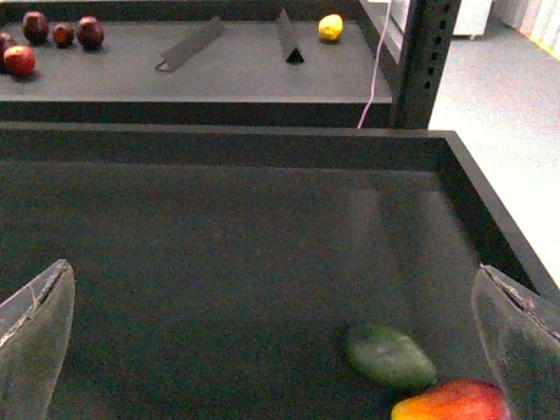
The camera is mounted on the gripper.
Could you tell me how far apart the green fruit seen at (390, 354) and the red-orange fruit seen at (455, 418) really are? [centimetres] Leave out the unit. 7.9
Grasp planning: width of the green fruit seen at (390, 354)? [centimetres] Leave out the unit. 5.6
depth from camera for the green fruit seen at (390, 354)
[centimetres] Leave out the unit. 48.8
